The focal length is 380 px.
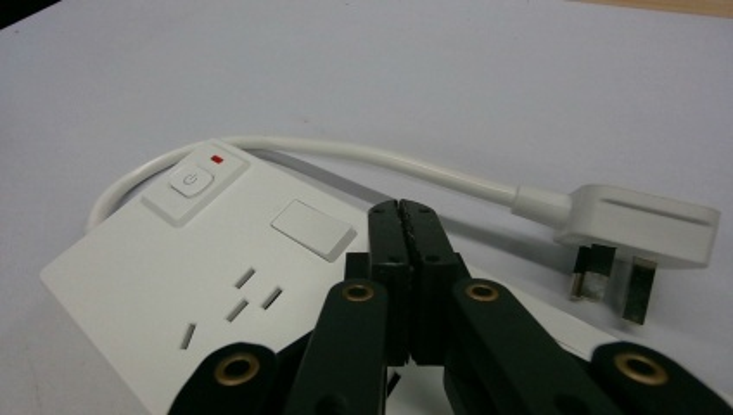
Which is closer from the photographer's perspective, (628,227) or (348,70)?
(628,227)

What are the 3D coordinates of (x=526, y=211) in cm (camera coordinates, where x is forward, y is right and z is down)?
(12.6, 5.4, 0.2)

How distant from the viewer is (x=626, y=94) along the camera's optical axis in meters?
0.189

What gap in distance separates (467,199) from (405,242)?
8.2 cm

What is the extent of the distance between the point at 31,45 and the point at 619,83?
0.453m

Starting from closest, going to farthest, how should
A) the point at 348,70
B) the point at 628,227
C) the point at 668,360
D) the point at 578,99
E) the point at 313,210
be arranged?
1. the point at 668,360
2. the point at 628,227
3. the point at 313,210
4. the point at 578,99
5. the point at 348,70

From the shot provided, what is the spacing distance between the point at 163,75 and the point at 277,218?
0.195 meters

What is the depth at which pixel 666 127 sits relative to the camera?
0.562 ft

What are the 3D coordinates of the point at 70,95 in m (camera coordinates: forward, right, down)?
(0.263, -0.208, -0.078)

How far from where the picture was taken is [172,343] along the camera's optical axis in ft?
0.360

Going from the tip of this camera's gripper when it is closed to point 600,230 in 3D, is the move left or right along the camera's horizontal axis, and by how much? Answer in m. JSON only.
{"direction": "right", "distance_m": 0.059}

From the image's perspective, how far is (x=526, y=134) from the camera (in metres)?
0.180

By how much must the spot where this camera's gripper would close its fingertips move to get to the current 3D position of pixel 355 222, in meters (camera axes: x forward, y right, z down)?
(0.016, -0.012, -0.001)

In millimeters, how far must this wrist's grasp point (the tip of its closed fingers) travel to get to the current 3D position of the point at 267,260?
44

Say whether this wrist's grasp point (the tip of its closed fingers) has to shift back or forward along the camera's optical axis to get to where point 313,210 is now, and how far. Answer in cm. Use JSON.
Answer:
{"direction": "forward", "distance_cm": 2.1}

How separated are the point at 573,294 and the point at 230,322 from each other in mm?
108

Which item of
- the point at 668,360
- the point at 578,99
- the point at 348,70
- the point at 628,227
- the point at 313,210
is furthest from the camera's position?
the point at 348,70

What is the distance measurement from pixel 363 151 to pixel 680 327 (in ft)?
0.400

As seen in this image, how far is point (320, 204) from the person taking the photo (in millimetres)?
135

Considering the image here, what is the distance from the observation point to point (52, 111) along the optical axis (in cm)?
25.2

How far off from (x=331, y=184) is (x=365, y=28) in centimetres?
14.8

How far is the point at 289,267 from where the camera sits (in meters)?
0.120

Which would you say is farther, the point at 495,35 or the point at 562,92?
the point at 495,35

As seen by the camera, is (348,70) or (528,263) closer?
(528,263)

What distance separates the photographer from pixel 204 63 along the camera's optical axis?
0.266 metres

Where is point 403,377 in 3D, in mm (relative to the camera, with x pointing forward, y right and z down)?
(78, 8, 36)

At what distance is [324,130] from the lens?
20.1cm
